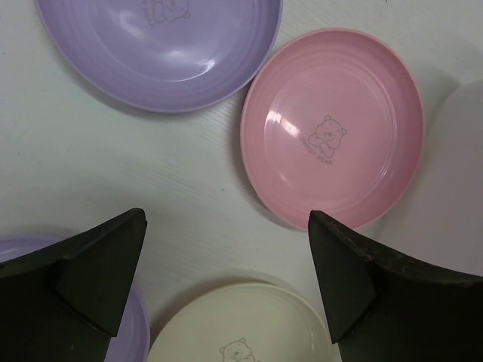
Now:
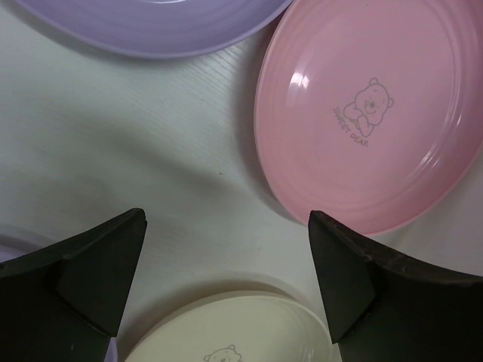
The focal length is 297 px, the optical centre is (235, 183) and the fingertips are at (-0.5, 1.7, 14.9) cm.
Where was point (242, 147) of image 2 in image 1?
[238, 171]
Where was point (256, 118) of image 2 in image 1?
[242, 146]
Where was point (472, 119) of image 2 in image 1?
[409, 140]
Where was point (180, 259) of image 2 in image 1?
[195, 258]
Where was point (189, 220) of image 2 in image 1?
[201, 226]
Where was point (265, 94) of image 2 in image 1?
[247, 129]
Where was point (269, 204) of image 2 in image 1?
[262, 213]
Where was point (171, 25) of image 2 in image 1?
[183, 93]
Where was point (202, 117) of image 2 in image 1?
[207, 150]
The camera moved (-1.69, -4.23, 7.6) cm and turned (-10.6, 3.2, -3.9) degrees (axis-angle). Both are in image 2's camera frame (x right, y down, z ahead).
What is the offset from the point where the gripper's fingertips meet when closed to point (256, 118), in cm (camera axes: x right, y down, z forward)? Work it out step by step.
Same point in image 1: (242, 146)
Lens distortion: small
Corrected for the turn = (242, 146) rotated by (10.6, -3.2, 3.9) degrees = (230, 88)
Parallax in y = 88 - 118 = -30 px
Pixels from centre = 88 - 183 = -95 px
Depth = (focal length · move down - pixels from centre · move ahead) / parallax = (297 · (-4.23) - (-95) · 7.6) / (-30) = (-1256.31 - (-722)) / (-30) = -534.31 / (-30) = 17.8 cm
Right of the camera = (x - centre x) · depth / focal length = (256 - 235) · 17.8 / 297 = 1.3 cm
Down from the camera = (y - centre y) · depth / focal length = (118 - 183) · 17.8 / 297 = -3.9 cm
Offset = (right, down, depth) - fingertips = (1.3, -3.9, 17.8) - (-0.5, 1.7, 14.9) = (1.8, -5.6, 2.9) cm
Would the fingertips close on that exact spot? no
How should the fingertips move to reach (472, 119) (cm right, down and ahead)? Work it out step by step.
Same point in image 1: (409, 140)
Lens distortion: small
Corrected for the turn = (409, 140) rotated by (10.6, -3.2, 3.9) degrees = (398, 96)
Parallax in x = 398 - 472 = -74 px
Pixels from centre = 398 - 235 = 163 px
Depth = (focal length · move right - pixels from centre · move ahead) / parallax = (297 · (-1.69) - 163 · 7.6) / (-74) = (-501.93 - 1238.8) / (-74) = -1740.73 / (-74) = 23.5 cm
Right of the camera ≈ 19.0 cm
Down from the camera ≈ -5.2 cm
Offset = (right, down, depth) - fingertips = (19.0, -5.2, 23.5) - (-0.5, 1.7, 14.9) = (19.5, -6.9, 8.6) cm
Would the fingertips close on that exact spot? no
